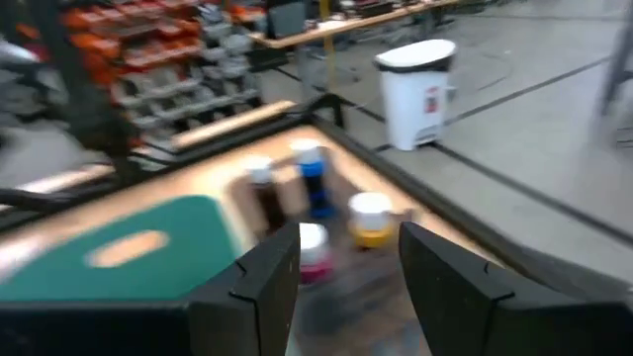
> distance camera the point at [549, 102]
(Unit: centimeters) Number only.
238.1
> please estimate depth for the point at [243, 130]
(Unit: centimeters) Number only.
68.8
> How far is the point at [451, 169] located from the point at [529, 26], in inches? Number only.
140.0
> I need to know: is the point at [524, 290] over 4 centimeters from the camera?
yes
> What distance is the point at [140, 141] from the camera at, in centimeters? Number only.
60.2
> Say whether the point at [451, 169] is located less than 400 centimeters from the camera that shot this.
yes
